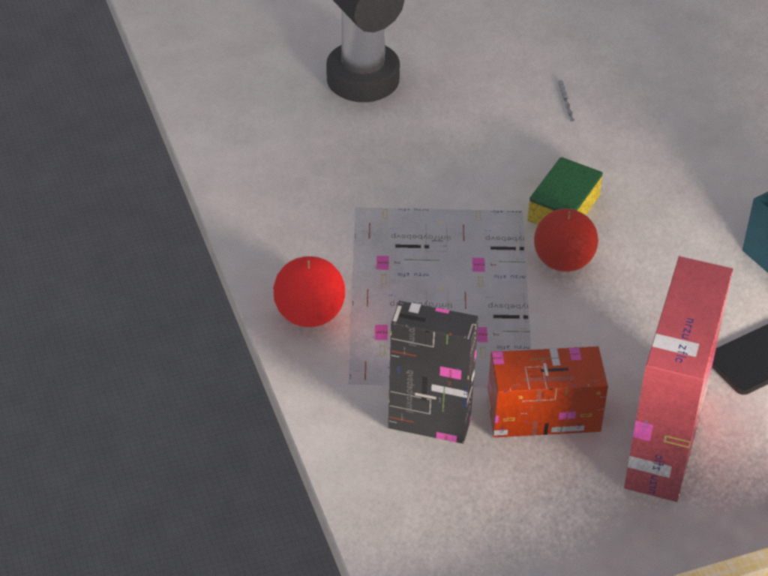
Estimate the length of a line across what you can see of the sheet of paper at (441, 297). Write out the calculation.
Real size ~ 20.9 cm
Endpoints: (352, 296), (527, 299)
Size in the image = sqrt((527 - 352)**2 + (299 - 296)**2) = 175 px
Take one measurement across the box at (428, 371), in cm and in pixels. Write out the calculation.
Real size ~ 9.1 cm
Endpoints: (389, 369), (473, 375)
Size in the image = sqrt((473 - 389)**2 + (375 - 369)**2) = 84 px
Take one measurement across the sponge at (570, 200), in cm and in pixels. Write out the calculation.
Real size ~ 6.8 cm
Endpoints: (543, 180), (587, 213)
Size in the image = sqrt((587 - 543)**2 + (213 - 180)**2) = 55 px
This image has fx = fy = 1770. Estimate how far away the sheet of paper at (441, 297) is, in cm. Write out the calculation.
Distance = focal length * real size / size in the image = 1770 * 20.9 / 175 = 211.4 cm
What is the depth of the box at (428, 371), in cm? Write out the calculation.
Distance = focal length * real size / size in the image = 1770 * 9.1 / 84 = 191.8 cm
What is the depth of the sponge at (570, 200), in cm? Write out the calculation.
Distance = focal length * real size / size in the image = 1770 * 6.8 / 55 = 218.8 cm
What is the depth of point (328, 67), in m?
2.36
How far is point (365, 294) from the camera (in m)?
2.11
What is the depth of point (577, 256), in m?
2.10
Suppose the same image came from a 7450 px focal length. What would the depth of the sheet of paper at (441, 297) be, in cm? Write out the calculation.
Distance = focal length * real size / size in the image = 7450 * 20.9 / 175 = 889.7 cm
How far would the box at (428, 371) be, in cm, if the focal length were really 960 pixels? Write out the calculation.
Distance = focal length * real size / size in the image = 960 * 9.1 / 84 = 104.0 cm
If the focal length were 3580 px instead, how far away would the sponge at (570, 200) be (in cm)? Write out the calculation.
Distance = focal length * real size / size in the image = 3580 * 6.8 / 55 = 442.6 cm
